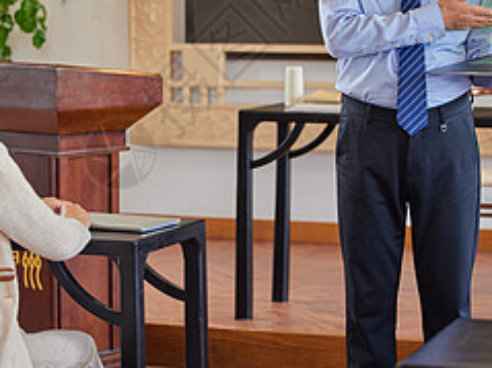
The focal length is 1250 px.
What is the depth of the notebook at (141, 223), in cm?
293.9
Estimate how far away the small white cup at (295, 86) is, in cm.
483.8
